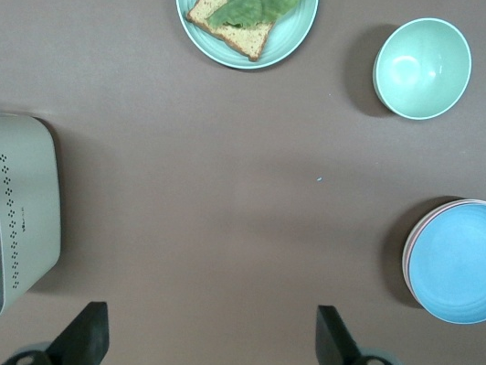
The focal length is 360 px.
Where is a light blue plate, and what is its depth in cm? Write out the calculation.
Pixel: (466, 269)
Edges: (466, 204), (466, 323)
Apparent span = 323 - 204 = 119 px
True span ~ 20.4 cm
Distance = focal length * true span / apparent span = 360 * 20.4 / 119 = 61.7 cm
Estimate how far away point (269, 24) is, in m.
0.49
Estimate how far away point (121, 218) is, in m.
0.57
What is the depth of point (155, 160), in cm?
55.3
